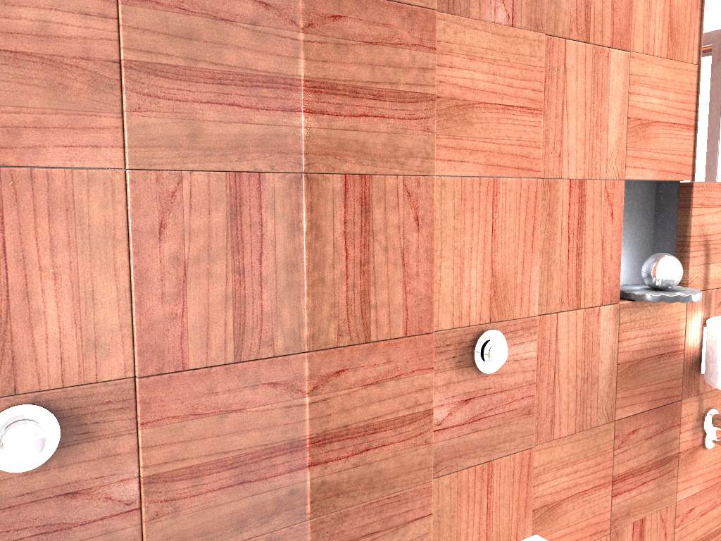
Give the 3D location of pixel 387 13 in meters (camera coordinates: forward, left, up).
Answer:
(0.85, -0.04, 0.35)

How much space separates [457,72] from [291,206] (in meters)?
0.43

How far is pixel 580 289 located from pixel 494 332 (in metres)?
0.13

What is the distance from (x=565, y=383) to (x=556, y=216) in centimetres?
17

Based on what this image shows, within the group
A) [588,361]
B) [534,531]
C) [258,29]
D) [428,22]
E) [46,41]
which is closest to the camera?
[588,361]

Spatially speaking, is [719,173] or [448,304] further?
[448,304]

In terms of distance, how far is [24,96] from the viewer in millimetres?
852

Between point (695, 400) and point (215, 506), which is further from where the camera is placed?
point (215, 506)

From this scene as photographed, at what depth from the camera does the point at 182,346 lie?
100 cm

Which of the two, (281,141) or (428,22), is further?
(281,141)

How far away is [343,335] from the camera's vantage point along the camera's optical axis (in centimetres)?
101

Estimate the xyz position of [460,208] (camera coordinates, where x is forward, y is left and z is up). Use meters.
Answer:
(0.75, -0.12, 0.07)

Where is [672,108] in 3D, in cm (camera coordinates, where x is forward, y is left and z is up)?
(53, -26, 14)

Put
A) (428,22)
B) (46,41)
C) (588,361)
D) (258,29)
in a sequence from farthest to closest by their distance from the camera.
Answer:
(258,29), (46,41), (428,22), (588,361)

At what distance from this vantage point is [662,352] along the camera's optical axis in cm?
55

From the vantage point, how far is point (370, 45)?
0.89 meters

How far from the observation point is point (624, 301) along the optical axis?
0.58 meters

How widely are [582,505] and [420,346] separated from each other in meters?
0.29

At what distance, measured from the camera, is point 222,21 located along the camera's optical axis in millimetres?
983

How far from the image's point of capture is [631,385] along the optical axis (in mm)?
576

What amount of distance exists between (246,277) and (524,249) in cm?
52

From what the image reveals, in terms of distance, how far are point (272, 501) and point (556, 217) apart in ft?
2.47

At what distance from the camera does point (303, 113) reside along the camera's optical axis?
1.07 meters
